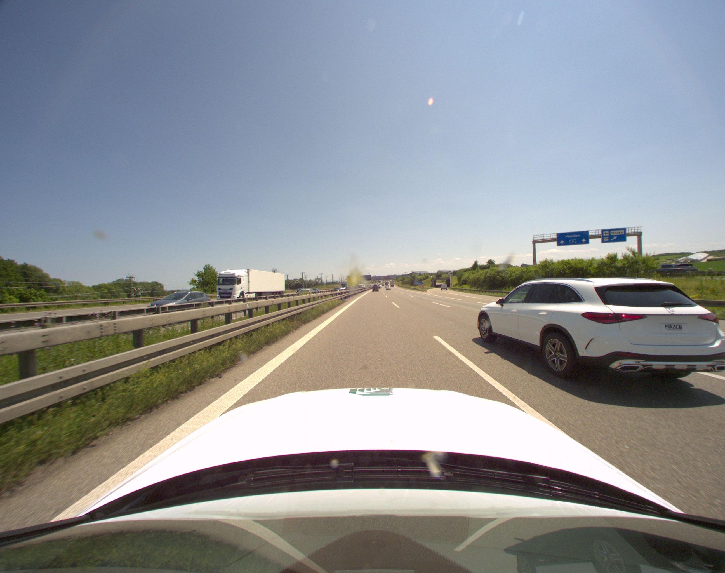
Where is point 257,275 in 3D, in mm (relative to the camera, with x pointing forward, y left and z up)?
(36756, 14894, 1316)

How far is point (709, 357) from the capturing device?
261 cm

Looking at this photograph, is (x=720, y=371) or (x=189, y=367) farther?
(x=189, y=367)

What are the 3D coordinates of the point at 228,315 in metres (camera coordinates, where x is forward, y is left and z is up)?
(6.82, 3.51, -0.75)

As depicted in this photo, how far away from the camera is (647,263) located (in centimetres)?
2384

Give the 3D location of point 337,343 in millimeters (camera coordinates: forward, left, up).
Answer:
(7317, 822, -1566)

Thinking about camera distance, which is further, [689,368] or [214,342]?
[214,342]

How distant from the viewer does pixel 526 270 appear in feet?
132

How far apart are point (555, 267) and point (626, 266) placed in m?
8.06

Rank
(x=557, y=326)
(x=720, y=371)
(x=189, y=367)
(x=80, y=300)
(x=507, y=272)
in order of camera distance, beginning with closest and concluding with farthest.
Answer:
(x=720, y=371) → (x=189, y=367) → (x=557, y=326) → (x=80, y=300) → (x=507, y=272)

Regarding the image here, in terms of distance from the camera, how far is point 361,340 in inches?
306

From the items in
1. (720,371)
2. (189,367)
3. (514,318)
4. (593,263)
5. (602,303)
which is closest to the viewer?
(720,371)

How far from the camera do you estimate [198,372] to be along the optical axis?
13.9 feet

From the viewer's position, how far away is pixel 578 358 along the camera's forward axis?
159 inches

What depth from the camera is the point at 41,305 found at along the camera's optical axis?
22.3 m

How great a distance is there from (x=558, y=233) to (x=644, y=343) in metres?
60.1

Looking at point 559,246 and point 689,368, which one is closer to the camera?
point 689,368

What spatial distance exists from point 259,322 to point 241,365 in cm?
252

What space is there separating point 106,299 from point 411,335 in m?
33.8

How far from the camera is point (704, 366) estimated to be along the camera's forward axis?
8.60 ft

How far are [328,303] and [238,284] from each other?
65.5ft

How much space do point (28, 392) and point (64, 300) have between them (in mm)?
37219

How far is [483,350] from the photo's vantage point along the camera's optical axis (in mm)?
6350
